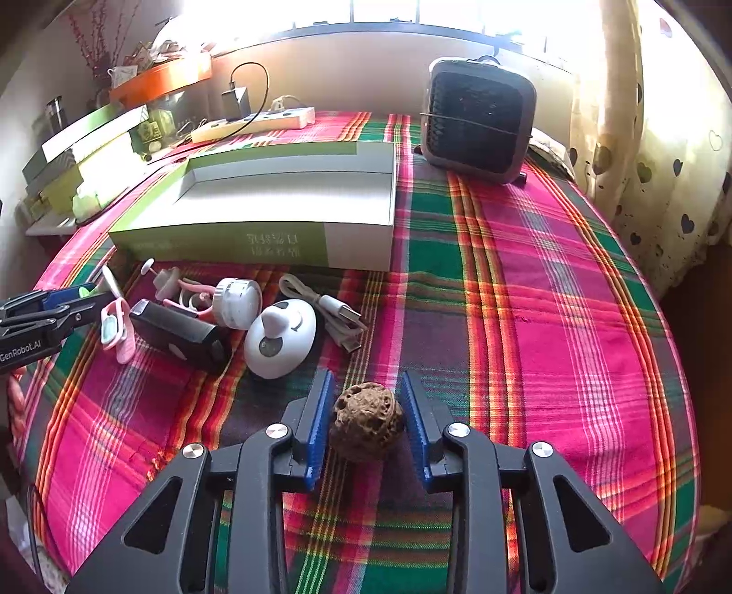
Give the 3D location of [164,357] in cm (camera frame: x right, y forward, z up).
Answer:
(-11.8, 13.4, -3.0)

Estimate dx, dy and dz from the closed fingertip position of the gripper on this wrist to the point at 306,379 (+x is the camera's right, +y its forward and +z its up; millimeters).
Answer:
(-29, 1, 1)

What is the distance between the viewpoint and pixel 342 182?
0.809 feet

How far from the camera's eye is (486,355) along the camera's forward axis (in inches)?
5.37

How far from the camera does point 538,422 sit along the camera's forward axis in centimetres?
11.1

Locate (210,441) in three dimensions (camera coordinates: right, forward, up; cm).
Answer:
(-7.2, 10.7, -6.3)

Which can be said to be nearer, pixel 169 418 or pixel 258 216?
pixel 169 418

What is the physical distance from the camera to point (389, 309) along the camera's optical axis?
15.6cm

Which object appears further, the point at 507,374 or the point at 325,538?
the point at 507,374

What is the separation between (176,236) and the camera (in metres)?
0.163

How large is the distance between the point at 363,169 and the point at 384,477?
0.260 m

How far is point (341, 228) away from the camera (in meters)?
0.150

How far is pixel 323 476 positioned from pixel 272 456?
0.045 m

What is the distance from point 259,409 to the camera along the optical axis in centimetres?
11.9

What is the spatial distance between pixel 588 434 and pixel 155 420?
229 mm

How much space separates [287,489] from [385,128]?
0.474 meters

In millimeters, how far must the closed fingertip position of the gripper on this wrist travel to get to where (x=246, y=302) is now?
72

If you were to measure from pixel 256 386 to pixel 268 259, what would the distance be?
84 mm

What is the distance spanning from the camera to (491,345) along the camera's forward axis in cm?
14.0

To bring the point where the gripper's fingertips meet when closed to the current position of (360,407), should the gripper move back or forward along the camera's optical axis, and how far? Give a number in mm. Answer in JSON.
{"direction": "back", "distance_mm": 32}

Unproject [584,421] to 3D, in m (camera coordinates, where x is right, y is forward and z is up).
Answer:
(0.118, 0.107, -0.062)

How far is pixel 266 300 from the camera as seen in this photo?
0.161m

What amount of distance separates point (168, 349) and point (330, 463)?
10.2 cm

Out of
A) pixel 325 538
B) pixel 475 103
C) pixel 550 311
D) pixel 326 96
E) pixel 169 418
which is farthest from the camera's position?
pixel 326 96

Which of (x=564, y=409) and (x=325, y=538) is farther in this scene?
(x=564, y=409)

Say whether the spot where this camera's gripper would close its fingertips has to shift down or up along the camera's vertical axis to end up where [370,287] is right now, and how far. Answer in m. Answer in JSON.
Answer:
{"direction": "up", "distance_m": 0.048}

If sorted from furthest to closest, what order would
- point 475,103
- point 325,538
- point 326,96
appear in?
point 326,96, point 475,103, point 325,538
